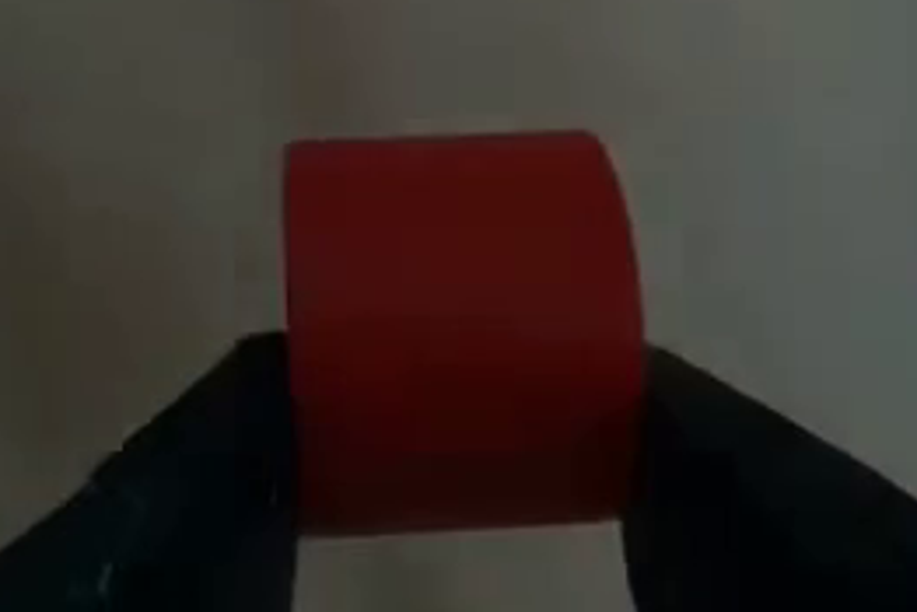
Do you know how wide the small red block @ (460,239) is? ~1.2 in.
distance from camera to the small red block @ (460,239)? ~3.9 in.
